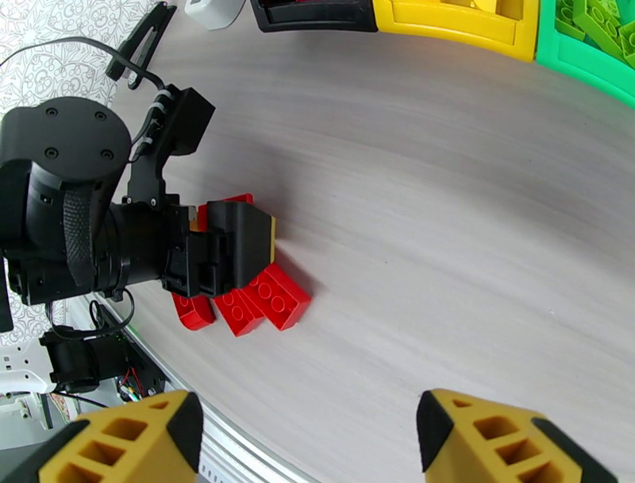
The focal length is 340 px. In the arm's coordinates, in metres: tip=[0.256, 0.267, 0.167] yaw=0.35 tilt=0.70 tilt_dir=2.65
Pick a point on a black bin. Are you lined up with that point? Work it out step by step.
Black bin: pixel (318, 17)
Spot straight below the gripper: (428, 316)
Gap right in the image ≈ -0.062 m
Gap up in the image ≈ 0.238 m
Image right, in the arm's axes = (cos(yaw), sin(yaw)) = (cos(0.35), sin(0.35)) = (0.939, 0.343)
Image up, in the arm's axes = (-sin(yaw), cos(yaw)) = (-0.343, 0.939)
Move = gap right × image right + gap up × image up = -0.062 × (0.939, 0.343) + 0.238 × (-0.343, 0.939) = (-0.140, 0.202) m
Target = tip + move = (0.256, 0.267) + (-0.140, 0.202) = (0.116, 0.469) m
Length of the move = √((-0.140)² + 0.202²) = 0.246 m
Lined up (within 0.02 m)? 0.246 ≥ 0.02, so no
